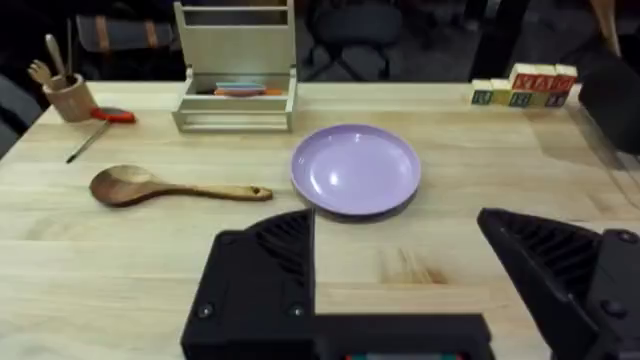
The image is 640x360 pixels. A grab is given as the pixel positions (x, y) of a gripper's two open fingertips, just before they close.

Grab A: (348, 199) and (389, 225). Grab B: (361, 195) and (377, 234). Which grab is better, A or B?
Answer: B

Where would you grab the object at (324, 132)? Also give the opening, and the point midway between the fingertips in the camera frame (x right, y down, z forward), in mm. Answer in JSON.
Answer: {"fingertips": [[366, 232], [370, 193]], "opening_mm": 63, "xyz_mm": [64, 35, 454]}

